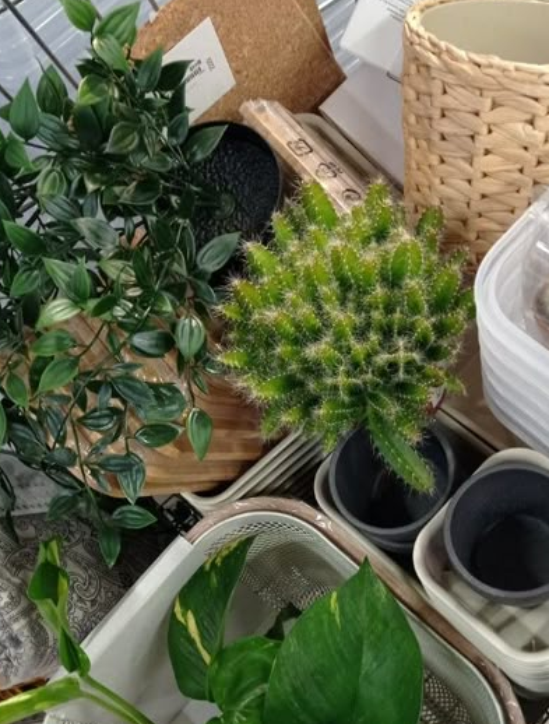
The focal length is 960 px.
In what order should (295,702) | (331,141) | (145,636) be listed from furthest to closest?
(331,141) → (145,636) → (295,702)

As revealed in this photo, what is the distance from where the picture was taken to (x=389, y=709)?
0.64 metres

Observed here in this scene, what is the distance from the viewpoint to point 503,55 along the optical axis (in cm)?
84

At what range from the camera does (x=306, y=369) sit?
2.30ft

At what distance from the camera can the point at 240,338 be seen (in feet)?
2.42

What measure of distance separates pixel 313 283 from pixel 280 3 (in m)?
0.38

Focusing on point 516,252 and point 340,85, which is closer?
point 516,252

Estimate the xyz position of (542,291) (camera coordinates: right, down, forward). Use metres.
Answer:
(0.20, -0.05, 0.71)

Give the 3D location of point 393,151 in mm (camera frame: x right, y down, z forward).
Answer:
(122, -214, 1012)

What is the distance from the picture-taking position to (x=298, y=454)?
2.91 ft

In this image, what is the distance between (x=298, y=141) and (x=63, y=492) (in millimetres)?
403

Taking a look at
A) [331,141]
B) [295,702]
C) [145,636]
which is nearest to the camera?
[295,702]

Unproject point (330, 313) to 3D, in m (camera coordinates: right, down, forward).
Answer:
(0.04, -0.03, 0.69)

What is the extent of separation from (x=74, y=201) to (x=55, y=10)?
1.44 ft

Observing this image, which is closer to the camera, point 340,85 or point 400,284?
point 400,284

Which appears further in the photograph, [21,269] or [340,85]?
[340,85]

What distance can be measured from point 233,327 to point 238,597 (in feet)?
0.95

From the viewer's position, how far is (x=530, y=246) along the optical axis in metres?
0.72

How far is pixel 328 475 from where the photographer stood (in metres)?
0.79

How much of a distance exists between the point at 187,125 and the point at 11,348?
0.23m

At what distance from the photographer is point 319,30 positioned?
1013 mm

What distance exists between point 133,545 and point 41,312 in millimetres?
394

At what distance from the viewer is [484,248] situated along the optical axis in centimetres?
85
